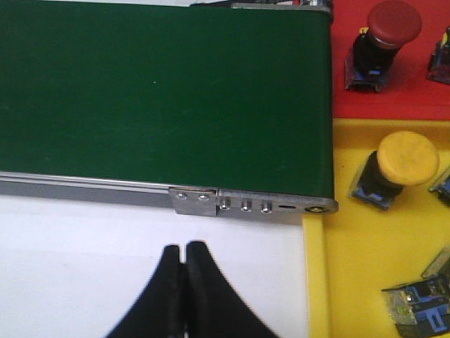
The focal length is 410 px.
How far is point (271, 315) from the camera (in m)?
0.312
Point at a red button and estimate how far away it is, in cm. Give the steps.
Location: (393, 20)
Opposite edges: (371, 10), (418, 34)
Size in pixels = sqrt((418 - 371)^2 + (34 - 10)^2) = 53 px
Actual size: about 3.7 cm
Distance = focal length * actual size / size in pixels = 410 * 3.7 / 53 = 28.6 cm
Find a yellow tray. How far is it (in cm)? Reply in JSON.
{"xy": [364, 250], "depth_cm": 32.2}
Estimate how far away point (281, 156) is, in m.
0.280
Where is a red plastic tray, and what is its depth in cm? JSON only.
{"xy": [410, 98], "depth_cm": 36.1}
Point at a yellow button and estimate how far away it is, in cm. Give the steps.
Location: (408, 157)
Opposite edges: (378, 162), (438, 153)
Size in pixels = sqrt((438 - 378)^2 + (162 - 153)^2) = 61 px
Actual size: about 3.8 cm
Distance = focal length * actual size / size in pixels = 410 * 3.8 / 61 = 25.5 cm
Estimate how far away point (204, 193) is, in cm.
27.7
